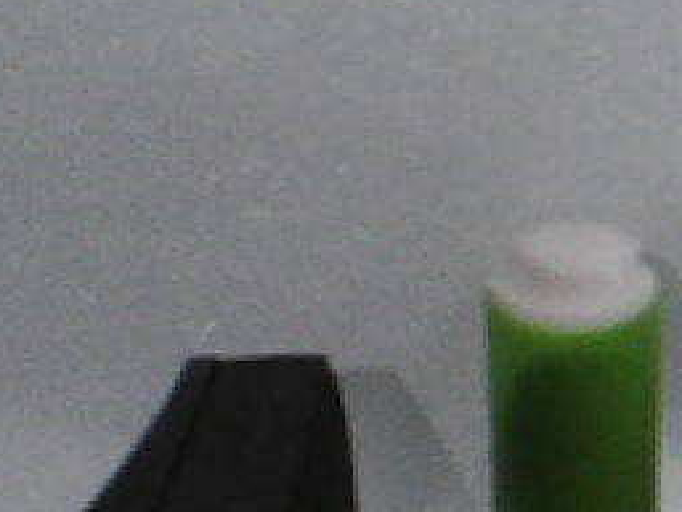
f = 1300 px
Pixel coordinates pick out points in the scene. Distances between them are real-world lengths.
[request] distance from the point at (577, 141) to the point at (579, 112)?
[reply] 0.3 cm
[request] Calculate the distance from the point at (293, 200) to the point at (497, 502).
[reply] 3.4 cm
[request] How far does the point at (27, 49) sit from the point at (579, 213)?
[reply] 5.3 cm
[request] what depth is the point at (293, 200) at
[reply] 12.6 cm
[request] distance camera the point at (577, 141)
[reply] 12.0 cm
